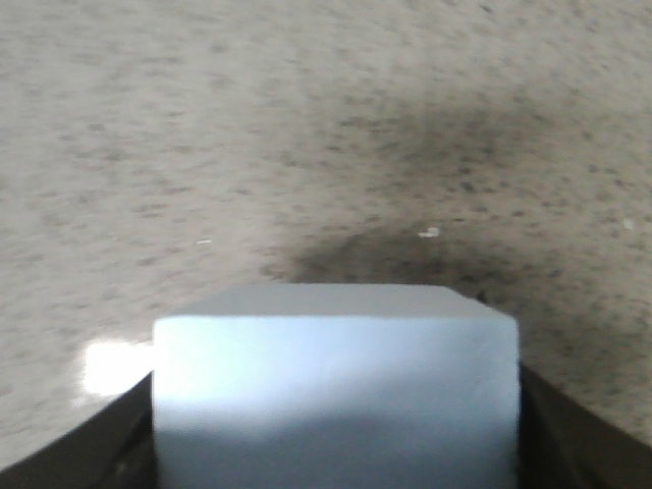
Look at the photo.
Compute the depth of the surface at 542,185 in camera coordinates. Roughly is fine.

17 cm

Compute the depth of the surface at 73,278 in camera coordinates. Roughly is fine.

18 cm

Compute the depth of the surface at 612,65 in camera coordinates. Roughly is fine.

18 cm

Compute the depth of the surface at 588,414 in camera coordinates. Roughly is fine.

8 cm

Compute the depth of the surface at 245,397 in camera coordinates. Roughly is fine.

8 cm

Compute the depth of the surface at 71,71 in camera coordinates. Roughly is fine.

18 cm

